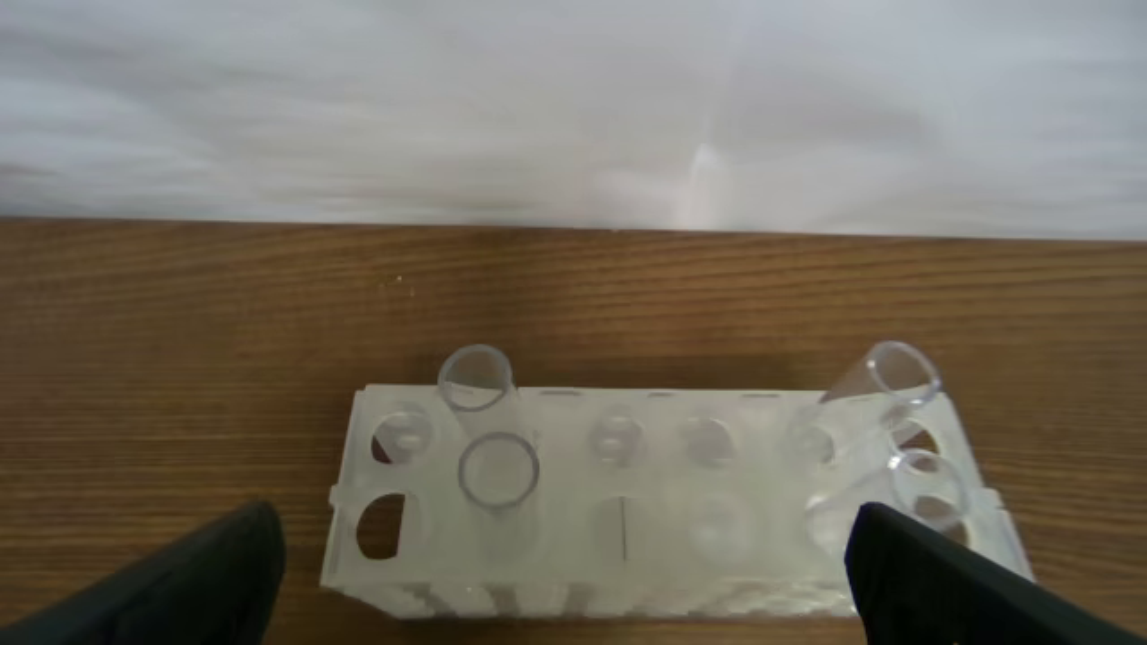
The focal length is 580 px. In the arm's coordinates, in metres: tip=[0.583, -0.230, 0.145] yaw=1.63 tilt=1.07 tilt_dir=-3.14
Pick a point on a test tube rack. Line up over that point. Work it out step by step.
Test tube rack: pixel (622, 558)
Where the gripper would land: (550, 600)
Error right in the picture ≈ 0.019 m
Error up in the picture ≈ 0.011 m
Picture right, in the arm's axes = (cos(yaw), sin(yaw)) = (cos(1.63), sin(1.63)) = (-0.059, 0.998)
Picture up, in the arm's axes = (-sin(yaw), cos(yaw)) = (-0.998, -0.059)
Move = error right * picture right + error up * picture up = 0.019 * (-0.059, 0.998) + 0.011 * (-0.998, -0.059) = (-0.012, 0.018) m
Goal = tip + move = (0.583, -0.230) + (-0.012, 0.018) = (0.571, -0.212) m
Length of the move = sqrt((-0.012)^2 + 0.018^2) = 0.022 m
Lined up before the move (within 0.02 m)? 0.022 >= 0.02, so no
